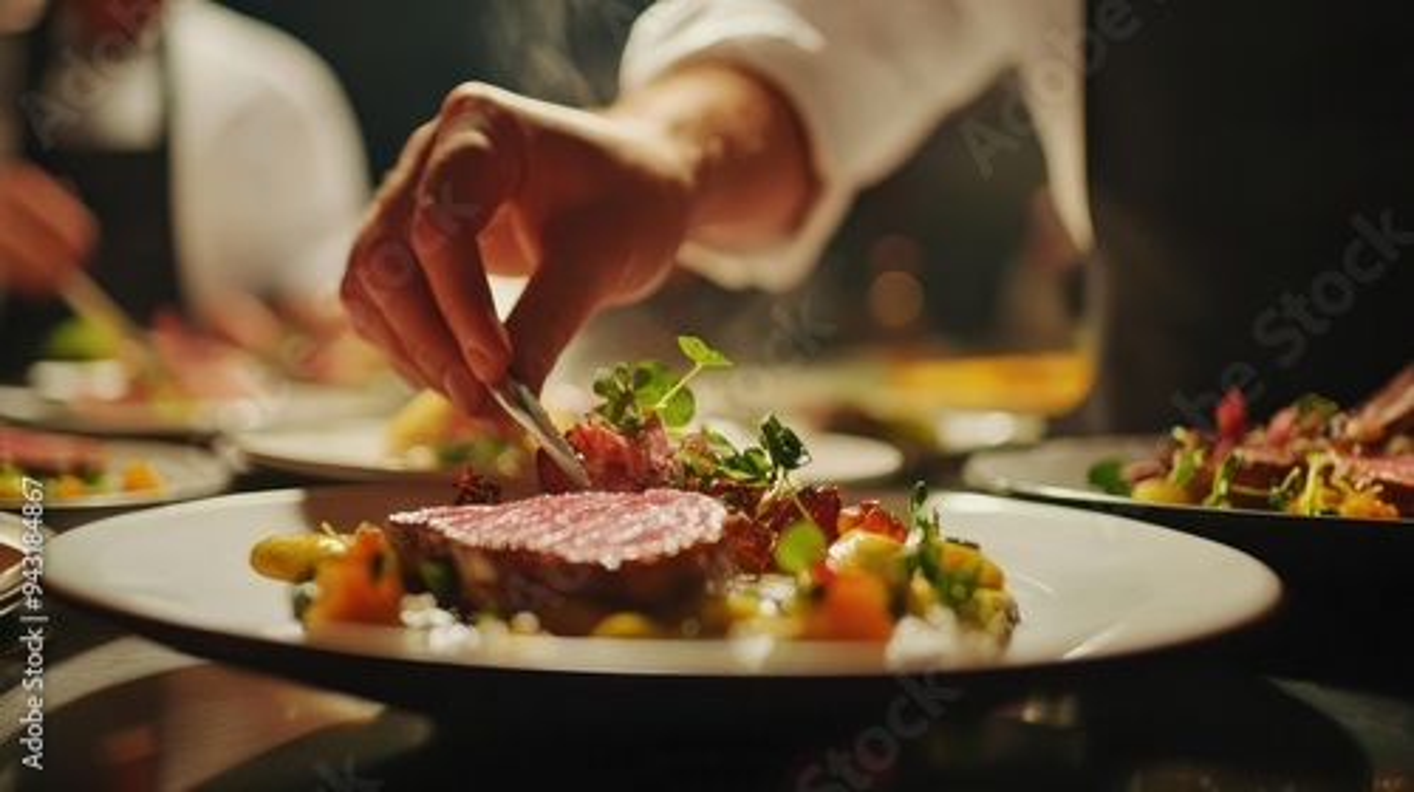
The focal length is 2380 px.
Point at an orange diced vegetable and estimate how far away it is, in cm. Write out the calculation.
Pixel: (357, 584)
Endpoints: (312, 623), (391, 552)
Apparent span = √((391 - 312)² + (623 - 552)²) = 106 px
Physical span ≈ 2.4 cm
Depth = focal length × physical span / apparent span = 2380 × 2.4 / 106 = 53.9 cm
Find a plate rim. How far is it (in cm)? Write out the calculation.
Pixel: (320, 646)
Endpoints: (49, 586), (1271, 612)
Apparent span = √((1271 - 49)² + (612 - 586)²) = 1222 px
Physical span ≈ 25.0 cm
Depth = focal length × physical span / apparent span = 2380 × 25.0 / 1222 = 48.7 cm
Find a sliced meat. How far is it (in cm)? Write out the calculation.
Pixel: (572, 550)
Endpoints: (394, 550), (731, 550)
Apparent span = 731 - 394 = 337 px
Physical span ≈ 7.8 cm
Depth = focal length × physical span / apparent span = 2380 × 7.8 / 337 = 55.1 cm
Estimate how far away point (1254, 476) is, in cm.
70.3
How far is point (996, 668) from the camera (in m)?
0.451
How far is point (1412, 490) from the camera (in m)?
0.666
